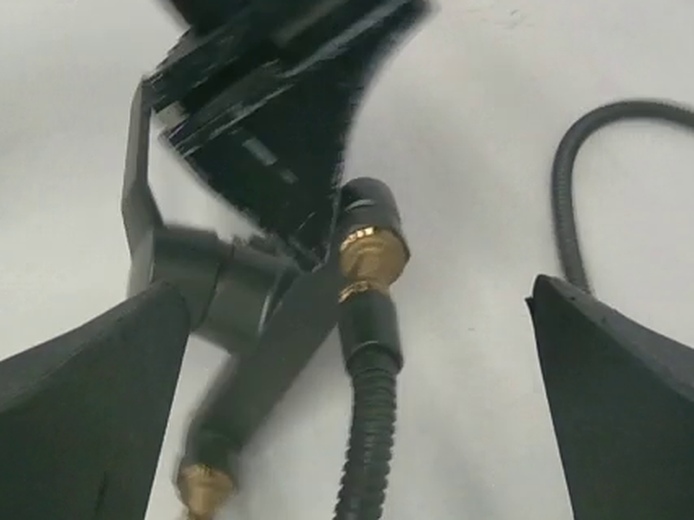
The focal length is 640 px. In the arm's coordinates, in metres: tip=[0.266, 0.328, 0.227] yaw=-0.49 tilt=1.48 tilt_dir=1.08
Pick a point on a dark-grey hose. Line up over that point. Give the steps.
Dark-grey hose: pixel (373, 473)
Spot straight below the gripper: (365, 386)
Gap right in the picture ≈ 0.002 m
Gap up in the picture ≈ -0.026 m
Picture right, in the arm's axes = (cos(yaw), sin(yaw)) = (cos(-0.49), sin(-0.49)) = (0.882, -0.471)
Picture up, in the arm's axes = (-sin(yaw), cos(yaw)) = (0.471, 0.882)
Move = gap right · picture right + gap up · picture up = 0.002 · (0.882, -0.471) + (-0.026) · (0.471, 0.882) = (-0.010, -0.024) m
New position = tip + move = (0.266, 0.328) + (-0.010, -0.024) = (0.256, 0.304) m
Distance to move = √((-0.010)² + (-0.024)²) = 0.026 m
Lined up before the move (within 0.02 m)? 0.026 ≥ 0.02, so no
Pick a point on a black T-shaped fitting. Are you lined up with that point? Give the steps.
Black T-shaped fitting: pixel (236, 293)
Spot straight below the gripper: (365, 386)
Gap right in the picture ≈ -0.058 m
Gap up in the picture ≈ 0.060 m
Picture right, in the arm's axes = (cos(yaw), sin(yaw)) = (cos(-0.49), sin(-0.49)) = (0.882, -0.471)
Picture up, in the arm's axes = (-sin(yaw), cos(yaw)) = (0.471, 0.882)
Move = gap right · picture right + gap up · picture up = -0.058 · (0.882, -0.471) + 0.060 · (0.471, 0.882) = (-0.023, 0.080) m
New position = tip + move = (0.266, 0.328) + (-0.023, 0.080) = (0.243, 0.408) m
Distance to move = √((-0.023)² + 0.080²) = 0.083 m
Lined up (within 0.02 m)? 0.083 ≥ 0.02, so no
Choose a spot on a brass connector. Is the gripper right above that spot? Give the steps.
Brass connector: pixel (373, 251)
Spot straight below the gripper: (365, 386)
Gap right in the picture ≈ 0.002 m
Gap up in the picture ≈ 0.056 m
Picture right, in the arm's axes = (cos(yaw), sin(yaw)) = (cos(-0.49), sin(-0.49)) = (0.882, -0.471)
Picture up, in the arm's axes = (-sin(yaw), cos(yaw)) = (0.471, 0.882)
Move = gap right · picture right + gap up · picture up = 0.002 · (0.882, -0.471) + 0.056 · (0.471, 0.882) = (0.028, 0.048) m
New position = tip + move = (0.266, 0.328) + (0.028, 0.048) = (0.294, 0.376) m
Distance to move = √(0.028² + 0.048²) = 0.056 m
Lined up (within 0.02 m)? 0.056 ≥ 0.02, so no
